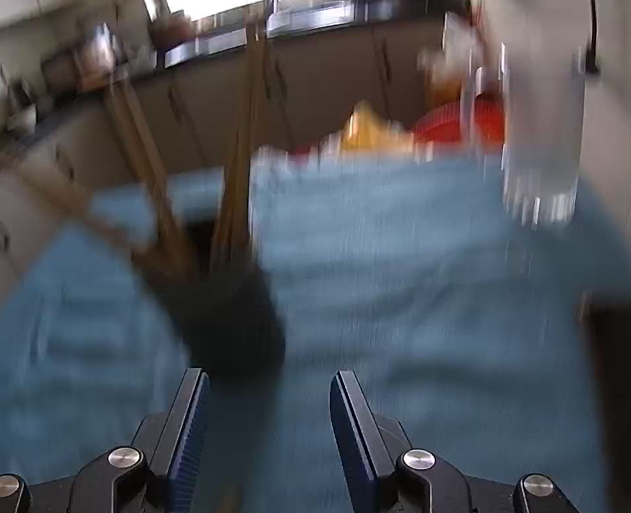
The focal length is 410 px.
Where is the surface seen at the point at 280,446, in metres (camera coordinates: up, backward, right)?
(-0.119, -0.236, -0.020)

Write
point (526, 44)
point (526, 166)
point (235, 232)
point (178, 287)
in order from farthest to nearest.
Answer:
point (526, 44) → point (526, 166) → point (235, 232) → point (178, 287)

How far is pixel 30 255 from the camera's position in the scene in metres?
1.079

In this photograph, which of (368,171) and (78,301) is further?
(368,171)

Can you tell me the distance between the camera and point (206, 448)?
24.1 centimetres

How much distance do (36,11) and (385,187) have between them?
1868mm

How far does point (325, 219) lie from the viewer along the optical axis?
0.419 meters

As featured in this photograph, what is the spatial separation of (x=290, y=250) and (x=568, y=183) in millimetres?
283

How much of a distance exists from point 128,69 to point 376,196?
4.776ft

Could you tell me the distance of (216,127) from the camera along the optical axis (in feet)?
4.887

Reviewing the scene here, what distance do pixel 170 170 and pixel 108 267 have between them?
131.7 centimetres

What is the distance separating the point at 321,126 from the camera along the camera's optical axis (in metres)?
1.445

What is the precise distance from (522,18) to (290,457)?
3.021 ft

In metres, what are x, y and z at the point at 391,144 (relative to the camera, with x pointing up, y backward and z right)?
(0.230, -0.814, 0.159)

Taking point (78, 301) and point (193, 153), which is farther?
point (193, 153)

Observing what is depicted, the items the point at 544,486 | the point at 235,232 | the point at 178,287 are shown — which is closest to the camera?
the point at 544,486

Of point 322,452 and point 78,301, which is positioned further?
point 78,301

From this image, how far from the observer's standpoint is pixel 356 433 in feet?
0.287

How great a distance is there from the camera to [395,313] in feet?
1.001

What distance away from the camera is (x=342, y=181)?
0.473m

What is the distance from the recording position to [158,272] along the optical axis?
226 mm

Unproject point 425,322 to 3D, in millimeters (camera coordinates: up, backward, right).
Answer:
(-48, -293, 82)

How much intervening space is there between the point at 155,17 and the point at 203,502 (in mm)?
1902
